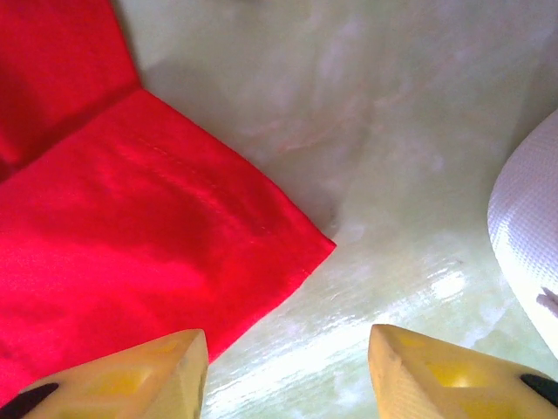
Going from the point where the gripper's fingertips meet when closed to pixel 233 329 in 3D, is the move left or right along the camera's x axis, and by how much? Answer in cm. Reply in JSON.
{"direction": "left", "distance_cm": 2.1}

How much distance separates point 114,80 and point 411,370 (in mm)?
126

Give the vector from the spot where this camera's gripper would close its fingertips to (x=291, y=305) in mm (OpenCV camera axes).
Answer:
(2, 0, 36)

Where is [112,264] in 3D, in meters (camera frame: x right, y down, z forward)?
(-0.066, 0.021, 0.132)

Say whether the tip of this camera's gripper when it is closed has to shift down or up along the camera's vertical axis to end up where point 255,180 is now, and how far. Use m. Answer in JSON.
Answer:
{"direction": "up", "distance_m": 0.047}

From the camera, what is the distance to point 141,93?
0.391 feet

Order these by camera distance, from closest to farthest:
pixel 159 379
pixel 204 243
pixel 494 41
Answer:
pixel 159 379, pixel 494 41, pixel 204 243

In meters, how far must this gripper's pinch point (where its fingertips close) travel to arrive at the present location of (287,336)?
0.04

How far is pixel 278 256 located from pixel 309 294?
1.9 centimetres

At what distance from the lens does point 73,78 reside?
121mm

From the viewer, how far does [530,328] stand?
117 mm

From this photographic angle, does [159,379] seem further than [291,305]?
No

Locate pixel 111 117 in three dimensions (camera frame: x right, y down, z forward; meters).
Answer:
(-0.062, -0.034, 0.123)

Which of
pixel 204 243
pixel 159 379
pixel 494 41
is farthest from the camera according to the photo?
pixel 204 243

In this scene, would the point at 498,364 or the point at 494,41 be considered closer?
the point at 498,364

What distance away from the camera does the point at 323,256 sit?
0.12m

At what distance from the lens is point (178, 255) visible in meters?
0.13

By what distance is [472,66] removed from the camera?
0.10 metres

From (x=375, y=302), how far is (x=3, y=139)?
0.15 meters

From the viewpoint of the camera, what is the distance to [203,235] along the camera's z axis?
0.415ft

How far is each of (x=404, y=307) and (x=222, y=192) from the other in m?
0.08

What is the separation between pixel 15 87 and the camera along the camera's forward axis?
12.4cm

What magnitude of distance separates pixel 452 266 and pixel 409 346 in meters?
0.05

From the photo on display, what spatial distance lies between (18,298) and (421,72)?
17.8cm

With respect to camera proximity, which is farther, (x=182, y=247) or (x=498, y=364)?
(x=182, y=247)

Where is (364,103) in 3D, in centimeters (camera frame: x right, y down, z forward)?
(2.7, -3.4, 11.0)

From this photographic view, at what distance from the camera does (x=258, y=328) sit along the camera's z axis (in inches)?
5.25
